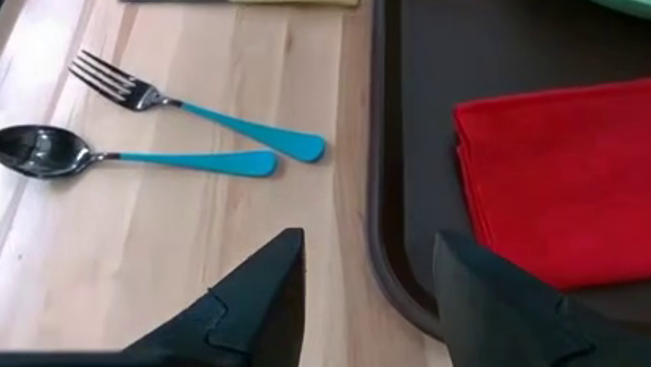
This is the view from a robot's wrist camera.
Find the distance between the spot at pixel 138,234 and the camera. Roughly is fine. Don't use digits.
Thirty-three centimetres.
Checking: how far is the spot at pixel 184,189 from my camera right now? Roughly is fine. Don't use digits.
Thirty-four centimetres.
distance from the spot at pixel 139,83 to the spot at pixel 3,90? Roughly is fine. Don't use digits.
Twelve centimetres.
